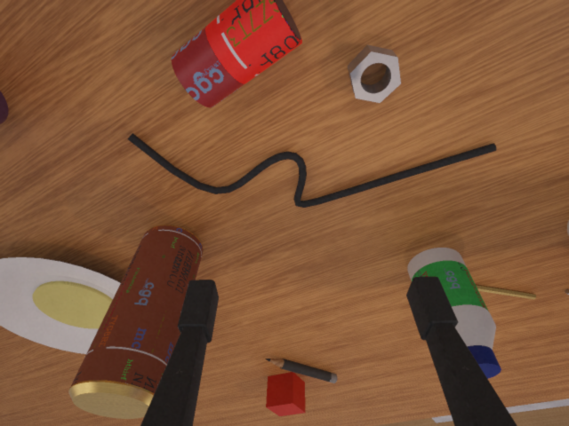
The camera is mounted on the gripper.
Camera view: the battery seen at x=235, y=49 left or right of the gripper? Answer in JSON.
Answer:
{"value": "left"}
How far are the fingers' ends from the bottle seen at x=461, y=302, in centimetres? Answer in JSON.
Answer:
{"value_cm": 17.8}
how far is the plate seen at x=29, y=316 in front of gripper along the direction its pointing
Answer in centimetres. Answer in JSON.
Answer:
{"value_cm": 12.7}
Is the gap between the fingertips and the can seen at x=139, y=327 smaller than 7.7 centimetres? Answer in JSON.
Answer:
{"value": false}
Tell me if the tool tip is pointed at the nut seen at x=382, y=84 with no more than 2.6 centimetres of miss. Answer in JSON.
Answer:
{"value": false}
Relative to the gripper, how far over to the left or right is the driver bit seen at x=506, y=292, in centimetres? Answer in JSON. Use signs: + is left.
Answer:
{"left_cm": -21.1}
